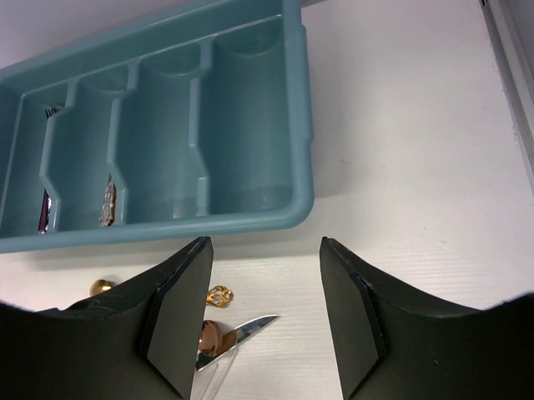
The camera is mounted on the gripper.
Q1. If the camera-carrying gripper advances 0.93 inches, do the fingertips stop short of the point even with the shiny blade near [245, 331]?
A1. yep

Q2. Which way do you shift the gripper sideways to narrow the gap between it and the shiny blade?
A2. left

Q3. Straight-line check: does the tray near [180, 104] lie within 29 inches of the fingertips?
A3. yep

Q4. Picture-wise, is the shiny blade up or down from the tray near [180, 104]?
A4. down

